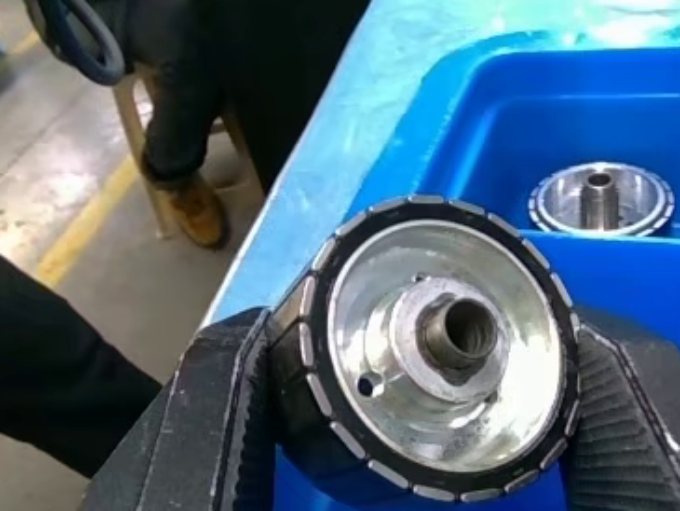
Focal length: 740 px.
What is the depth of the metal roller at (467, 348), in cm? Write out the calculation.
Actual span ≈ 3.7 cm
Edge pixels: (270, 355), (576, 345)
Span in pixels = √((576 - 270)² + (355 - 345)²) = 306 px
Depth = focal length · actual span / span in pixels = 740 · 3.7 / 306 = 8.9 cm
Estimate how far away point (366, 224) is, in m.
0.09
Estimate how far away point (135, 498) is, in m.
0.07
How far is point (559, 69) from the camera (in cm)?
17.2
